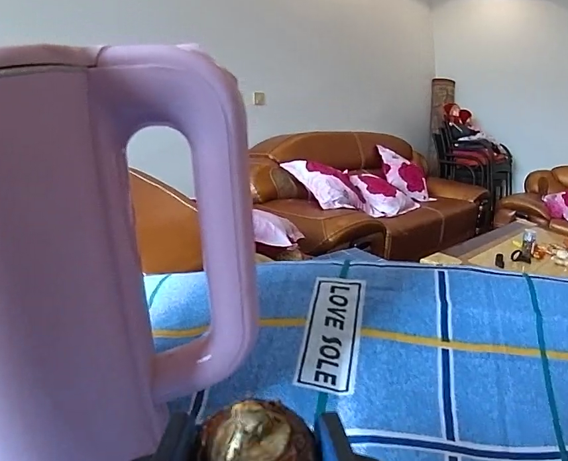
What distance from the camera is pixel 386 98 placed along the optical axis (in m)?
3.562

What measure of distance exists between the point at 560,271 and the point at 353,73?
239.0 centimetres

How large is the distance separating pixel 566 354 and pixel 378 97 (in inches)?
139.76

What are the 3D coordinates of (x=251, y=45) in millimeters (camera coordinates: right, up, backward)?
(-189, 1249, -2506)

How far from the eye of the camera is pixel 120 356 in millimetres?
164

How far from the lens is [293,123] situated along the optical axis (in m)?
2.852

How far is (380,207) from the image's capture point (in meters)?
2.348

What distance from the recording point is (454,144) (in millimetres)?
3609

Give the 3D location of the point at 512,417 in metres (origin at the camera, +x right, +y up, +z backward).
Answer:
(0.143, -0.104, -0.200)

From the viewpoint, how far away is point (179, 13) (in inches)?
83.43

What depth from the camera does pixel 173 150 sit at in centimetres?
225.4

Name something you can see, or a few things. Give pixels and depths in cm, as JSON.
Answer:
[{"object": "blue checked cloth", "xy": [464, 399], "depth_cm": 21.5}, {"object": "pink kettle", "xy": [33, 280], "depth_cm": 12.7}]

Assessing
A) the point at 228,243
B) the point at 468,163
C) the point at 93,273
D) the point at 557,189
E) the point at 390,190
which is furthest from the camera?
the point at 468,163

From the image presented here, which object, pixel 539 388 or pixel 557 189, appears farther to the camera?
pixel 557 189

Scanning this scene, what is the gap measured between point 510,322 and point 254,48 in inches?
103.54

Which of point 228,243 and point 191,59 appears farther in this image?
point 228,243

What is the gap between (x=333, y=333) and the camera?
0.259 metres

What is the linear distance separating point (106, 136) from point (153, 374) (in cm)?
11.7
